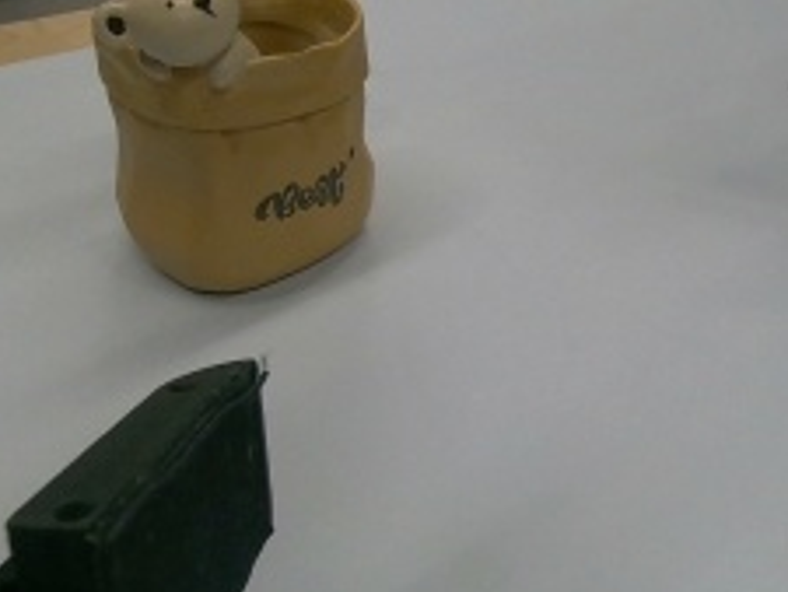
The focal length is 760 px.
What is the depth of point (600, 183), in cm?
32.3
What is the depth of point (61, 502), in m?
0.066
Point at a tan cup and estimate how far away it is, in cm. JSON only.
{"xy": [243, 162], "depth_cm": 22.1}
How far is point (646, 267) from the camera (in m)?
0.286
